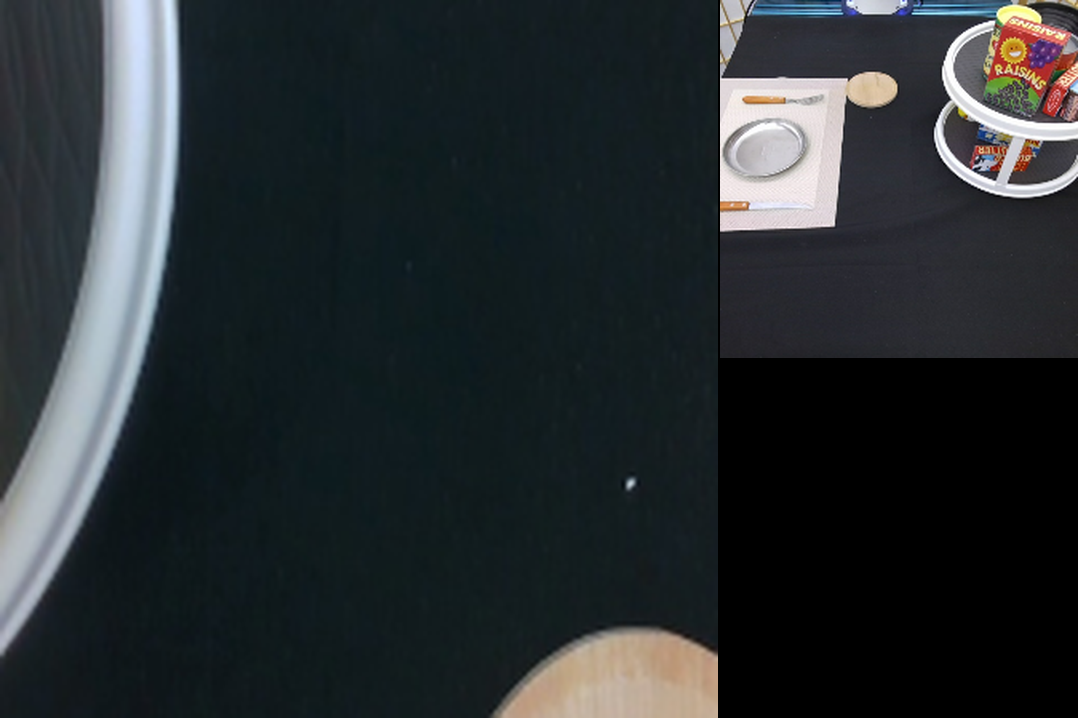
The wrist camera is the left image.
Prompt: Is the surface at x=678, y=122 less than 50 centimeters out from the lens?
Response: yes

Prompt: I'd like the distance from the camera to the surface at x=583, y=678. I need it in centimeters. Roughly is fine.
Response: 30

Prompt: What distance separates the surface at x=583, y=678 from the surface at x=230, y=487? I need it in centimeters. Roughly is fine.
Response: 11

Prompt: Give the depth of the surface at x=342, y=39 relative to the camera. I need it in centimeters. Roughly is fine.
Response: 31

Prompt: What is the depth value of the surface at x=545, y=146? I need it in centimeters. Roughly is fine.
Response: 30

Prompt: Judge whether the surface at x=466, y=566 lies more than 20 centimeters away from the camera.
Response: yes

